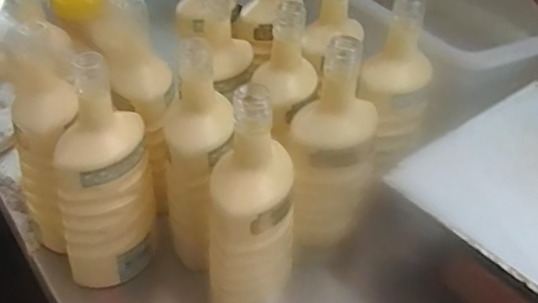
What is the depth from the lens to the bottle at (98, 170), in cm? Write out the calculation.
Edge pixels: (86, 51), (119, 285)
Actual size across the view ≈ 23.2 cm
Size in the image = √((119 − 86)² + (285 − 51)²) = 236 px
Focal length ≈ 530 px
Depth = focal length × actual size ÷ size in the image = 530 × 23.2 ÷ 236 = 52.1 cm
